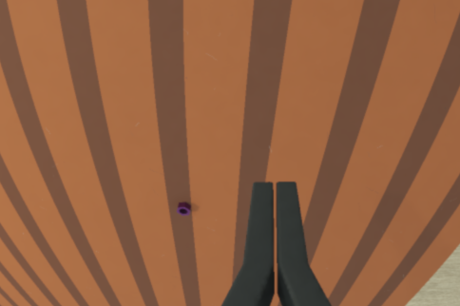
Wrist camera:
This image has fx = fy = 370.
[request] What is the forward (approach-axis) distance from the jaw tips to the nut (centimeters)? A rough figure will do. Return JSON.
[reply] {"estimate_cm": 8}
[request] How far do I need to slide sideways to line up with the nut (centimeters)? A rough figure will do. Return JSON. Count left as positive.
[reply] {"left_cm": 6}
